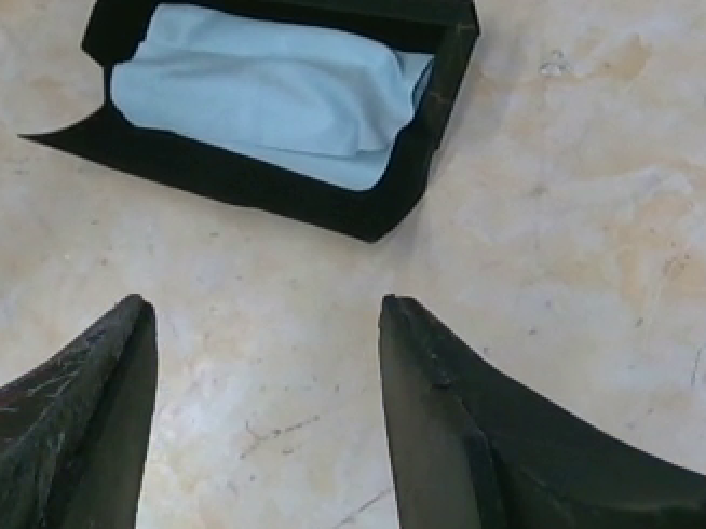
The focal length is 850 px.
1. Would a 70 mm advance of the TCP along its approach vector fall short of the light-blue cloth at 316,102? Reply YES or NO.
YES
2. Lateral offset direction of the black case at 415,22 relative to the TCP: left or right?
I'm going with right.
3. By how much should the gripper move forward to bring its tips level with the black case?
171 mm from the fingertips.
4. Operator check: the light-blue cloth at 316,102 left or right of TCP?
For the light-blue cloth at 316,102, it's right.
